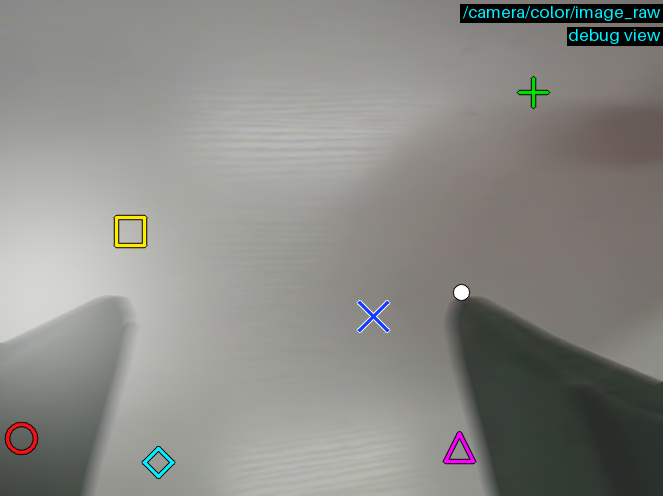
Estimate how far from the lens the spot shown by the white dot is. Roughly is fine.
43 cm
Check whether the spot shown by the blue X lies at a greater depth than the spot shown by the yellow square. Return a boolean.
True
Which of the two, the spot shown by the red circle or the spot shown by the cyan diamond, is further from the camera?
The spot shown by the cyan diamond
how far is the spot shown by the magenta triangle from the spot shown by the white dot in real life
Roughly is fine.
12 cm
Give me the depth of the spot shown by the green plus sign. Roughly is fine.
45 cm
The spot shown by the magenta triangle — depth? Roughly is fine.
43 cm
